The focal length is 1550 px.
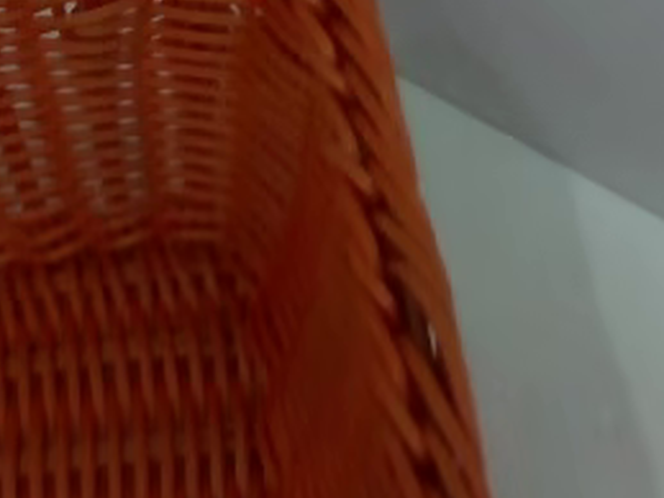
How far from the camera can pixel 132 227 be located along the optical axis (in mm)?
382

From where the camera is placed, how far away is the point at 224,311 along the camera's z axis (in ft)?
1.209

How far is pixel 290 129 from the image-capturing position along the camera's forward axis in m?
0.324

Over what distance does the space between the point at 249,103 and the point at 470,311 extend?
7.2 centimetres

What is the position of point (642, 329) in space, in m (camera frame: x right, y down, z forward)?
(0.069, 0.018, 0.355)

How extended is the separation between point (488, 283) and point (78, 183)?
0.329 ft

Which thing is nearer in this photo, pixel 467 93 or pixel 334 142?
pixel 334 142

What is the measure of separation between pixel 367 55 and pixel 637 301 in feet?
0.342

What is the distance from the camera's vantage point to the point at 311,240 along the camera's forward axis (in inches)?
12.50

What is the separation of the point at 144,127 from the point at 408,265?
10.9cm

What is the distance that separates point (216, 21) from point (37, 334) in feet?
0.315

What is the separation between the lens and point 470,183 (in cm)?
38.2

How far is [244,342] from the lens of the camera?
36.2 cm

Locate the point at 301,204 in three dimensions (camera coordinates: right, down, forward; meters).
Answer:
(-0.006, -0.009, 0.328)

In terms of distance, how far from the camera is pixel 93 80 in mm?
344

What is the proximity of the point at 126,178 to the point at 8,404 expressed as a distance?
0.200 feet

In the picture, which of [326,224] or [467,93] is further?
[467,93]

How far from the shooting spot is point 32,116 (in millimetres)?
351

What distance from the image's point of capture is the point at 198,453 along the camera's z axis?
350mm

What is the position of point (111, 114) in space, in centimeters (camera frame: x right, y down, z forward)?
(-5.1, -3.1, 35.4)
